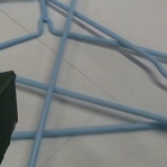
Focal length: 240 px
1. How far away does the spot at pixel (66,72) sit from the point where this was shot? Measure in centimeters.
Around 20.0 cm
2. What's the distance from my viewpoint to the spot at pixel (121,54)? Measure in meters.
Around 0.212 m
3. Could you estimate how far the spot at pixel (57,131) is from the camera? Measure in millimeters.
Around 172 mm
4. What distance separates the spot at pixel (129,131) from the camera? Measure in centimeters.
Around 17.4 cm
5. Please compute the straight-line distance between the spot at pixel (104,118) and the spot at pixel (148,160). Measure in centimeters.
Around 4.1 cm
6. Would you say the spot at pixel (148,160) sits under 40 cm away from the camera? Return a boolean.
True
